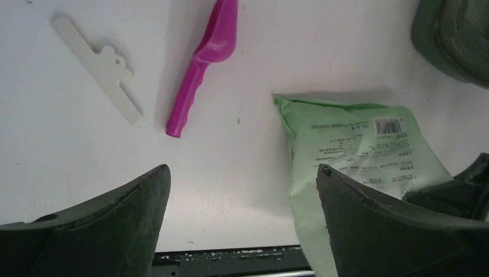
(1) If someone accidentally deleted half the image and the part of the green bag seen at x=360, y=138 survived, which half went, right or left?
Solution: Left.
(2) A person stands in front of the camera, facing it. Which of their hands, left or right, is nearer to the green bag seen at x=360, y=138?
Solution: Left.
